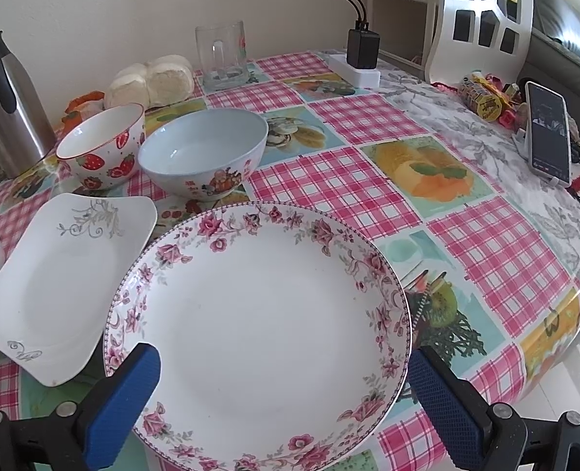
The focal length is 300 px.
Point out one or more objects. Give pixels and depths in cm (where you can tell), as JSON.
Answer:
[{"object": "square white plate", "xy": [58, 285], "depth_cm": 19.8}, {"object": "round floral plate", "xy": [261, 334], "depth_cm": 17.3}, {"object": "glass mug", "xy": [223, 55]}, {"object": "phone", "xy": [548, 130]}, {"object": "pale blue bowl", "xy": [203, 150], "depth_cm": 27.1}, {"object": "strawberry bowl", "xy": [102, 152], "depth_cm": 24.0}]

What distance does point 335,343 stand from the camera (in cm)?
16.7

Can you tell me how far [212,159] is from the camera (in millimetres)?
264

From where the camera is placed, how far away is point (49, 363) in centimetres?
13.7

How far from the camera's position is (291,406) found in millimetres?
142

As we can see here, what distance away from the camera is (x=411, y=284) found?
0.652 feet

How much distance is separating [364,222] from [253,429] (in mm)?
174

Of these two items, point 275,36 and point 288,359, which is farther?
point 275,36

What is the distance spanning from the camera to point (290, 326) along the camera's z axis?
176 mm

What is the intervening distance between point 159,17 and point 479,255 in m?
0.683

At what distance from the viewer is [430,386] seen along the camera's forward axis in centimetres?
8.1

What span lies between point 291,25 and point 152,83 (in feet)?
1.287

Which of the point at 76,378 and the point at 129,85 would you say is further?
the point at 129,85

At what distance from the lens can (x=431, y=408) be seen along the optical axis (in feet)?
0.255

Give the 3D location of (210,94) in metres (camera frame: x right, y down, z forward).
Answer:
(-0.128, -0.234, 0.441)

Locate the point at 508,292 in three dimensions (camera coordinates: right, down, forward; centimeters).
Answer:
(17.6, 4.1, 18.8)

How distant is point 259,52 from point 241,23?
0.223 meters
